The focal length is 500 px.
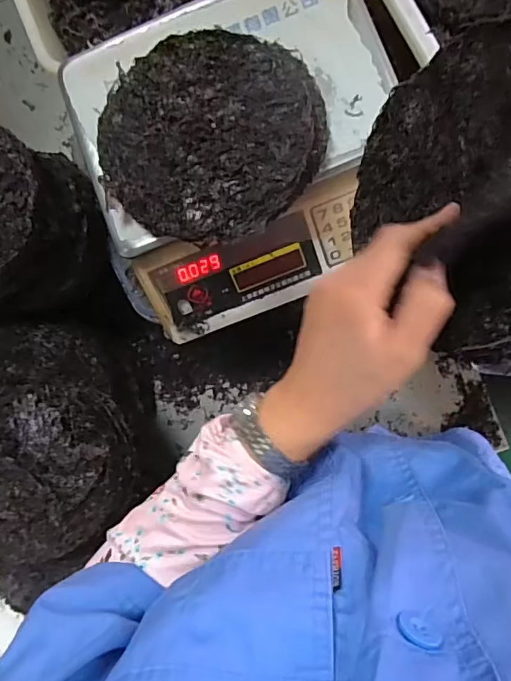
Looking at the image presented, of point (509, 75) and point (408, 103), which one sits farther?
point (408, 103)

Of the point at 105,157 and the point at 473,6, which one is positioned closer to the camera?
the point at 105,157

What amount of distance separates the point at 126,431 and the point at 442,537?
0.477 m

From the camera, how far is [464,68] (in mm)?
326

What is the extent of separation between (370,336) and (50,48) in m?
0.651

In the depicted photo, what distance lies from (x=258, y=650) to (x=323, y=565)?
49 mm

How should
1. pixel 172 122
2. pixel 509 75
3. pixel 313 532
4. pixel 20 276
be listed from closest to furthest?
pixel 313 532
pixel 509 75
pixel 172 122
pixel 20 276

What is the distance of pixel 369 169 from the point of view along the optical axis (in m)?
0.399

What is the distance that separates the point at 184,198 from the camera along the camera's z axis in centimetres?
48.9

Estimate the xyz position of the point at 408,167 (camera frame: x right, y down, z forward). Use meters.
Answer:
(0.113, -0.128, 0.367)

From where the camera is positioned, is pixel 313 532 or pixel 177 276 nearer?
pixel 313 532

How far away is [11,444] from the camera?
625 millimetres

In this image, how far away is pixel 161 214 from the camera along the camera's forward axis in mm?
488

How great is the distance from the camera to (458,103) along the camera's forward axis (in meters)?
0.330

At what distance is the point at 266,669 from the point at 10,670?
0.474ft

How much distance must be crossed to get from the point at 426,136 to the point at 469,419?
0.536 metres

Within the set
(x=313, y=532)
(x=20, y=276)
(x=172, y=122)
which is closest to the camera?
(x=313, y=532)

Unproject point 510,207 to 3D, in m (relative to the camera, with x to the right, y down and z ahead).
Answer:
(0.132, -0.069, 0.257)

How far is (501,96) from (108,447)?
1.679 feet

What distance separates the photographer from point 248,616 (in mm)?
224

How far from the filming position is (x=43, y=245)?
633 millimetres

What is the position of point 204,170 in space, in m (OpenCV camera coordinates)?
(-0.050, -0.167, 0.491)

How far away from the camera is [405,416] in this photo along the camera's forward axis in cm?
78.0
